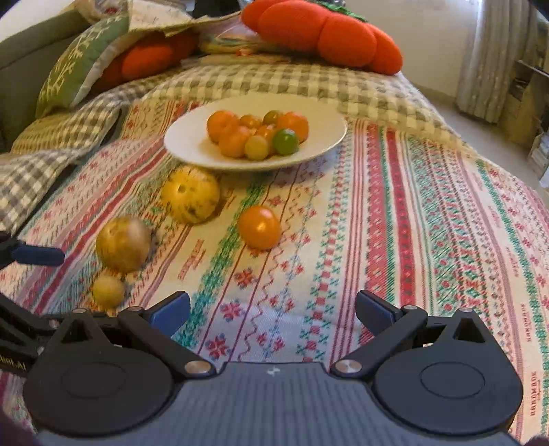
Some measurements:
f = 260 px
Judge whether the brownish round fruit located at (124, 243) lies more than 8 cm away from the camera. yes
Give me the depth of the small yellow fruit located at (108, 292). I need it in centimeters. roughly 16.0 cm
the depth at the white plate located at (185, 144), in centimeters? roughly 26.7 cm
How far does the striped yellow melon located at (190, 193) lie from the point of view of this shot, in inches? roughly 8.0 in
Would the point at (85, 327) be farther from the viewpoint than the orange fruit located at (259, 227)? no
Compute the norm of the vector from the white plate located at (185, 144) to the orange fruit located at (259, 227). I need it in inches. roughly 6.0 in
